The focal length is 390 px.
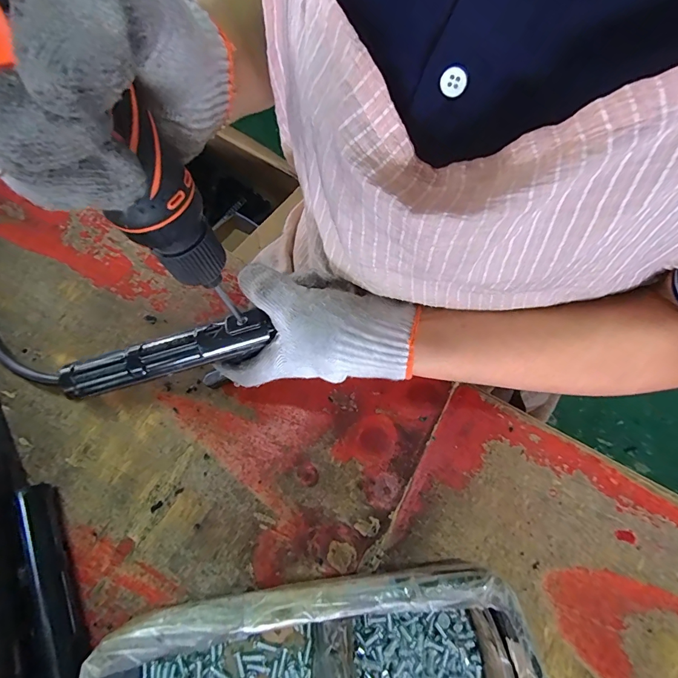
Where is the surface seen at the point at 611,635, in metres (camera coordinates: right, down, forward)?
(0.196, 0.213, 0.282)

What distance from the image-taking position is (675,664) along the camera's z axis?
0.275 m

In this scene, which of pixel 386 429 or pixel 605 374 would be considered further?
pixel 386 429

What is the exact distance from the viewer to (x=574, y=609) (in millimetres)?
287

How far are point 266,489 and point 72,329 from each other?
225 mm

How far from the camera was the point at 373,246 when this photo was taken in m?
0.199

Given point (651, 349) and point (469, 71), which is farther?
point (651, 349)

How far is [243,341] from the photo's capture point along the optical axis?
280 mm

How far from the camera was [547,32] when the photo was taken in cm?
14.1

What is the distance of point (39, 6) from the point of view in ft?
0.323

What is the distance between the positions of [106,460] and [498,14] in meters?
0.367

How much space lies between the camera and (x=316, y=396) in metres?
0.338

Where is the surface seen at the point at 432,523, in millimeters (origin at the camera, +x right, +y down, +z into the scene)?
(73, 144, 304)

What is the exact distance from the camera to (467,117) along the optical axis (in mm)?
166

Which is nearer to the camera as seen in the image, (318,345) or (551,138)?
(551,138)

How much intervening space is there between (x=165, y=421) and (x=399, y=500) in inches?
7.93

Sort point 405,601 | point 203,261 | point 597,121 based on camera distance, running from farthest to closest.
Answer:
1. point 405,601
2. point 203,261
3. point 597,121

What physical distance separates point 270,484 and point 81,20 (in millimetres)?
289

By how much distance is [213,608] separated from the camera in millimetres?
240

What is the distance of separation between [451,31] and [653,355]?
0.219 metres

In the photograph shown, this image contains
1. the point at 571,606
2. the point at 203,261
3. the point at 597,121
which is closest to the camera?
the point at 597,121

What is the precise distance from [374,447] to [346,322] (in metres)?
0.130

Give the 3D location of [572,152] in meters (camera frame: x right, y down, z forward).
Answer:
(0.077, -0.062, 0.130)
